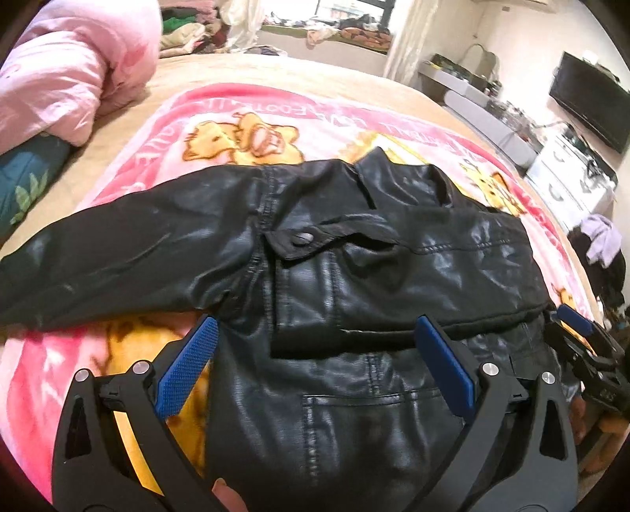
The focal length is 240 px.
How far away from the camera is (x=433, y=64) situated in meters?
1.876

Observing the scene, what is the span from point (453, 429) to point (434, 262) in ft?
0.557

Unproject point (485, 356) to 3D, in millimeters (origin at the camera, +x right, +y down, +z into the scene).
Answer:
(169, 105, 179)

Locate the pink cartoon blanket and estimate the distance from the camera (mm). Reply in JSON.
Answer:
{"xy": [335, 118], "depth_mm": 494}

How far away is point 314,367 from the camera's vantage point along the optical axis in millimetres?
156

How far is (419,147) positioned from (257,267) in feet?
1.585

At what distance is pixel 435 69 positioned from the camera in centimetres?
183.1

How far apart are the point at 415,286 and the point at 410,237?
5.2 cm

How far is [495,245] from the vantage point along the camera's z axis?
0.878ft

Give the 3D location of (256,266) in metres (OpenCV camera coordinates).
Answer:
(-0.045, 0.012, 0.186)

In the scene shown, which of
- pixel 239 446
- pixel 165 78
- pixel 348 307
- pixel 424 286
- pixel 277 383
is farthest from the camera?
pixel 165 78

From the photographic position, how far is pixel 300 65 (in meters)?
1.005

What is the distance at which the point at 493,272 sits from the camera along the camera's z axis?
0.246 metres

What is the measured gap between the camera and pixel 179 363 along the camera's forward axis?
7.2cm

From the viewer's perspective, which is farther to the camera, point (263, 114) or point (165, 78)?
point (165, 78)

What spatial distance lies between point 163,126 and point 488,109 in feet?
8.170

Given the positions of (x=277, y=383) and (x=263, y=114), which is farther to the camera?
(x=263, y=114)

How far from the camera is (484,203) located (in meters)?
0.399
